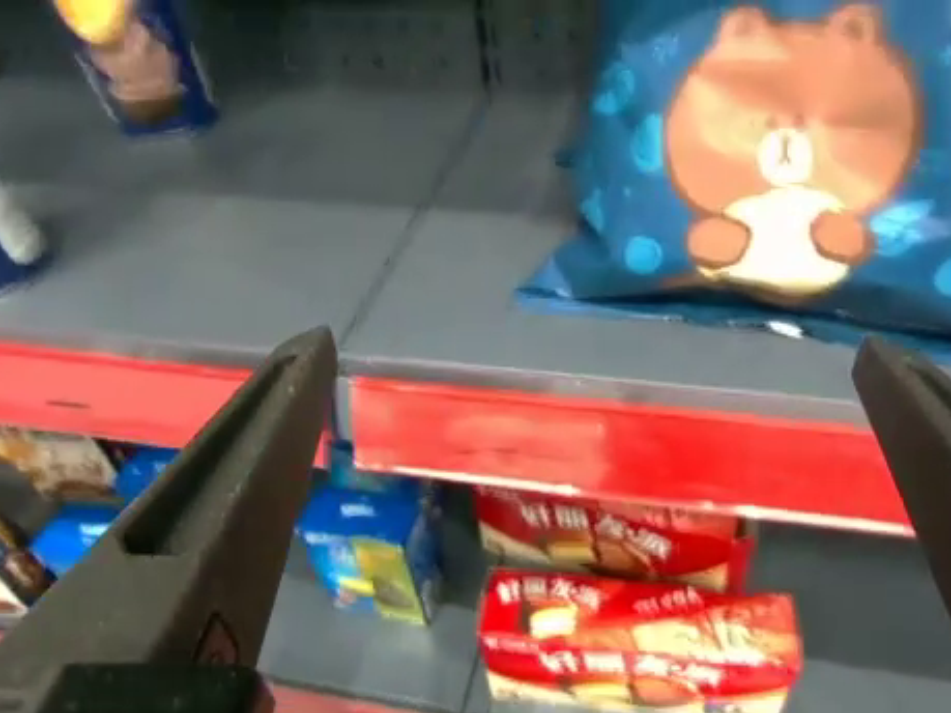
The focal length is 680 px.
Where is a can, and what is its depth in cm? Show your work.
Position in the image: (137, 61)
Endpoints: (88, 80), (189, 41)
Size in pixels = sqrt((189 - 88)**2 + (80 - 41)**2) = 108 px
Actual size ~ 6.5 cm
Depth = focal length * actual size / size in pixels = 680 * 6.5 / 108 = 40.9 cm
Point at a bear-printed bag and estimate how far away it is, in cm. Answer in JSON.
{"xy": [784, 156], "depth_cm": 23.8}
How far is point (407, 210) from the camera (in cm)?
37.4
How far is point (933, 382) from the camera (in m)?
0.10
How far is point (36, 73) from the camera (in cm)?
52.8
